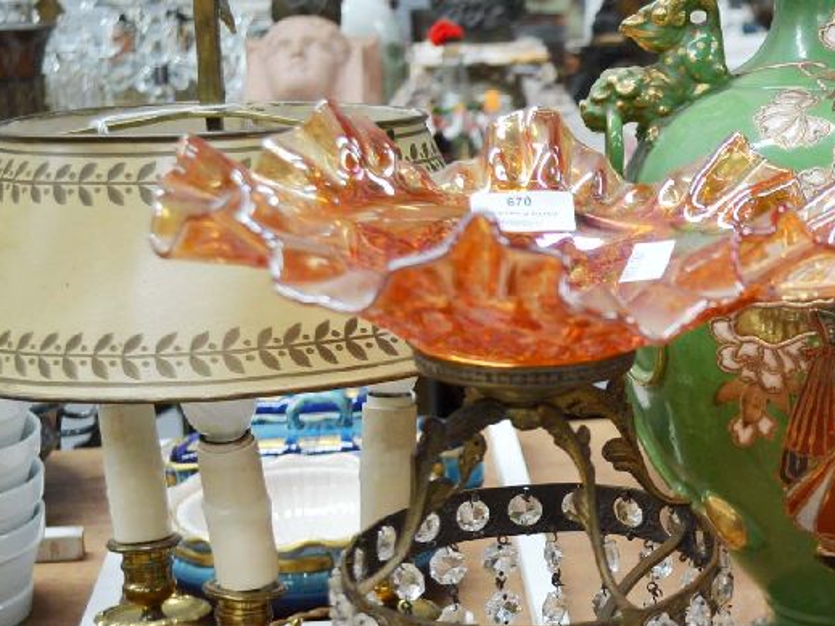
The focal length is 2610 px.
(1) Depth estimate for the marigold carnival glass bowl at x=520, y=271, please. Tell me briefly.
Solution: 89 centimeters or so.
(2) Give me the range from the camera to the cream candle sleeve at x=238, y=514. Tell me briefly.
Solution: 120 centimeters from the camera.
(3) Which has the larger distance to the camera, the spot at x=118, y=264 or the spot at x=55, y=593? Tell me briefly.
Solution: Farther: the spot at x=55, y=593
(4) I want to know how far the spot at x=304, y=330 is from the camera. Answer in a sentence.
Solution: I'd estimate 108 centimeters.
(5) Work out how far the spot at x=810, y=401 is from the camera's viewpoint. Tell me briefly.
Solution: 119 centimeters.
